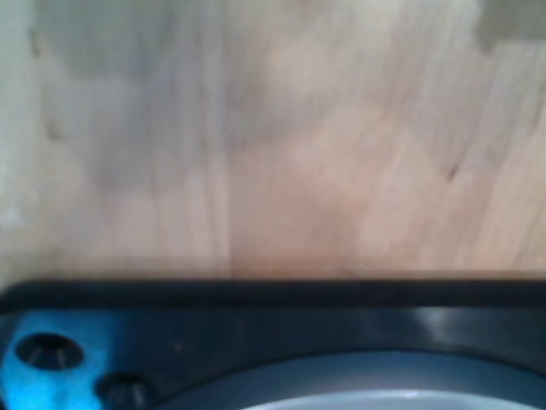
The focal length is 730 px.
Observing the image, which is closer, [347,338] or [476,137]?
[476,137]

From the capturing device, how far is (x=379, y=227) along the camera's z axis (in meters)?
0.12

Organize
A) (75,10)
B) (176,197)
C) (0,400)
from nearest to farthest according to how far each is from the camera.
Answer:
(75,10), (176,197), (0,400)

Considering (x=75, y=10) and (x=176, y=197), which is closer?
(x=75, y=10)

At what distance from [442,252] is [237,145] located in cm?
4.3

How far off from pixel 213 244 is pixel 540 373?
7.1cm

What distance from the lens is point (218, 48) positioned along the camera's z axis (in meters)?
0.10

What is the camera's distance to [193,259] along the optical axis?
12.7 centimetres

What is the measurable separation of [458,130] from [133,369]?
7.4 centimetres

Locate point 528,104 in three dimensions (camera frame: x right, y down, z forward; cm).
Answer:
(3.7, -1.4, 10.7)

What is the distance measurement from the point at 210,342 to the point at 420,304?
1.53 inches

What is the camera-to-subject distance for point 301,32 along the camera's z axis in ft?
0.32

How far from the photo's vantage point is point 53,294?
0.424 feet

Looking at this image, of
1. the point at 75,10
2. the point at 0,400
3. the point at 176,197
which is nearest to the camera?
the point at 75,10

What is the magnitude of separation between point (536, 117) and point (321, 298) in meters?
0.05

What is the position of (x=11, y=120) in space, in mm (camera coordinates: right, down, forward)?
(-37, -12, 106)

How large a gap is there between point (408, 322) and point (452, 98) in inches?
1.79

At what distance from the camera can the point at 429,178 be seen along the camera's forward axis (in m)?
0.12

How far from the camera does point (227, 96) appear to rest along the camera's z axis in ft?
0.34

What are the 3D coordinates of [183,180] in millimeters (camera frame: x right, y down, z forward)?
(-14, -4, 114)

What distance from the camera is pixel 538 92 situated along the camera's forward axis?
0.345 ft

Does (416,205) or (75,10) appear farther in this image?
(416,205)

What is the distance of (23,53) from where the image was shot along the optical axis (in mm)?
99
